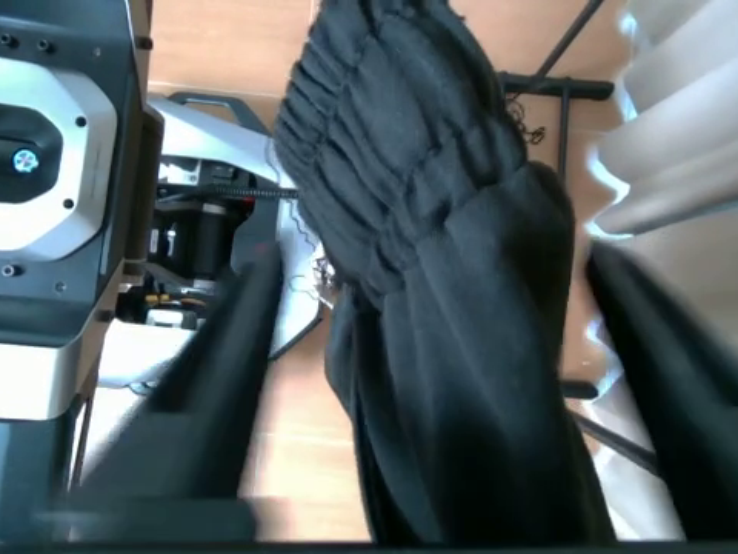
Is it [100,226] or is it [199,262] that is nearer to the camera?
[100,226]

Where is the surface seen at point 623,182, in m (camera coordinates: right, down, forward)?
(0.655, -0.244, 1.228)

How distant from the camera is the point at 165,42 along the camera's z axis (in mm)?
1241

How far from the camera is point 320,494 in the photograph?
123.9cm

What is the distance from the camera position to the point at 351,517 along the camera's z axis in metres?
1.231

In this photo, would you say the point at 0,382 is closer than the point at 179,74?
Yes

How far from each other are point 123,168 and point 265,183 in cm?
61.8

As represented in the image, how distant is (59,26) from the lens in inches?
15.04

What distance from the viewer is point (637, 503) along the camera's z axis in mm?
970

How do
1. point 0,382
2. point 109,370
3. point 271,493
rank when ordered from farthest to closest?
point 271,493 > point 109,370 > point 0,382

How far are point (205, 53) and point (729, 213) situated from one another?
3.902ft

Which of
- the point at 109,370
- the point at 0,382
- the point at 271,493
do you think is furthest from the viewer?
the point at 271,493

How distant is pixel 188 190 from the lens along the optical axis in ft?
3.328

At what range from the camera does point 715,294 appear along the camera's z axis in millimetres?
843

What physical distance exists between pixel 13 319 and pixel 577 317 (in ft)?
3.760

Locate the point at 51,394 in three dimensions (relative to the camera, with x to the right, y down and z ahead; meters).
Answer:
(-0.231, 0.086, 0.368)

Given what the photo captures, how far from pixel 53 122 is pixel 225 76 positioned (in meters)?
0.960

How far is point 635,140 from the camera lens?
43.42 inches

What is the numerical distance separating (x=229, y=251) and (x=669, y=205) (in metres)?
0.877

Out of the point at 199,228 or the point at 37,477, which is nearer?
the point at 37,477

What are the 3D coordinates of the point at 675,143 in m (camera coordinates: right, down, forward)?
(0.643, -0.280, 0.990)

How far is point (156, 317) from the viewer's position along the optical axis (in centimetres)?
103.3

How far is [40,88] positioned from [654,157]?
1.140 m
